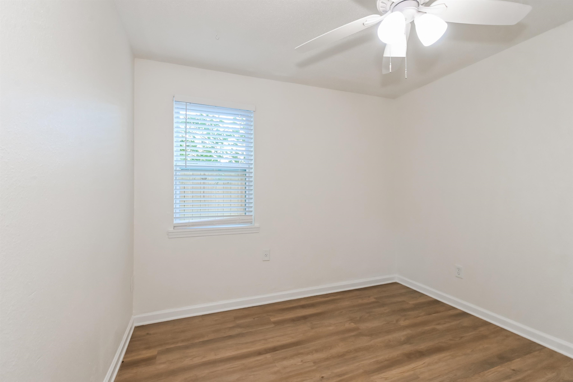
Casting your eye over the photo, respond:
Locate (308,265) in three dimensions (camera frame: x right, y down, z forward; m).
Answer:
(0.26, 0.90, 3.26)

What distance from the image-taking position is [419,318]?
2.68m

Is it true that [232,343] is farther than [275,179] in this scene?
No

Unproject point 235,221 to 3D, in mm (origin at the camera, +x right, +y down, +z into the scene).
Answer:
(-555, 326, 2941)

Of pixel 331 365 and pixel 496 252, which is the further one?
pixel 496 252

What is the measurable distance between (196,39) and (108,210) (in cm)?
154

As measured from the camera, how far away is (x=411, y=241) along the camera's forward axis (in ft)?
11.5

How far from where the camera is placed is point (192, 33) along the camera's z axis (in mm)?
2176

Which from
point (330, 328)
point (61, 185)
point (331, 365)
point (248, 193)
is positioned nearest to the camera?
point (61, 185)

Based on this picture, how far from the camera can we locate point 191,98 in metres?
2.71

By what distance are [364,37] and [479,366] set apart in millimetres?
2654

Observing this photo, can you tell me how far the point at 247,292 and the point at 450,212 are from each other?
7.85ft

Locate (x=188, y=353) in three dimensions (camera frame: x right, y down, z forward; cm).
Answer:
(-76, 126, 212)

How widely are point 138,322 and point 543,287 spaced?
11.6ft

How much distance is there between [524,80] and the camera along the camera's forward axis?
2.35 metres

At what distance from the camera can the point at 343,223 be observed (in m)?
3.46

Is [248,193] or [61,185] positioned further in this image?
[248,193]

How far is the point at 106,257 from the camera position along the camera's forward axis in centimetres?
166

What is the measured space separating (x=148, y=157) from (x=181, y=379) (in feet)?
6.13

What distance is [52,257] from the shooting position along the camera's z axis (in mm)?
1013

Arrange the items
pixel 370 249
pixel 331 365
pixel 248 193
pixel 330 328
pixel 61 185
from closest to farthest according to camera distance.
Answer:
pixel 61 185 < pixel 331 365 < pixel 330 328 < pixel 248 193 < pixel 370 249

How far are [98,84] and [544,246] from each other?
3395 mm

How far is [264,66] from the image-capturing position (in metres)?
2.76
